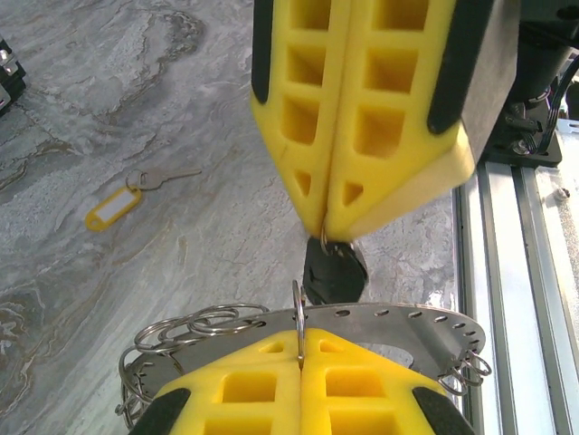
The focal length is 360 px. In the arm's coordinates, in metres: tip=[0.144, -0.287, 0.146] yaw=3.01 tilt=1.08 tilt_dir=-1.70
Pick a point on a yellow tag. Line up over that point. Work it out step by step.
Yellow tag: at (113, 207)
Going straight down, the gripper lands at: (301, 418)
Gap right in the picture ≈ -0.150 m
Gap up in the picture ≈ 0.147 m
Picture right, in the arm's axes = (cos(yaw), sin(yaw)) = (cos(3.01), sin(3.01)) = (-0.991, 0.131)
Picture up, in the arm's axes = (-sin(yaw), cos(yaw)) = (-0.131, -0.991)
Move = gap right · picture right + gap up · picture up = -0.150 · (-0.991, 0.131) + 0.147 · (-0.131, -0.991) = (0.129, -0.165) m
New position = tip + move = (0.144, -0.287) + (0.129, -0.165) = (0.273, -0.452) m
Distance to move = √(0.129² + (-0.165)²) = 0.209 m
Lined up already (within 0.02 m)? 0.209 ≥ 0.02, so no
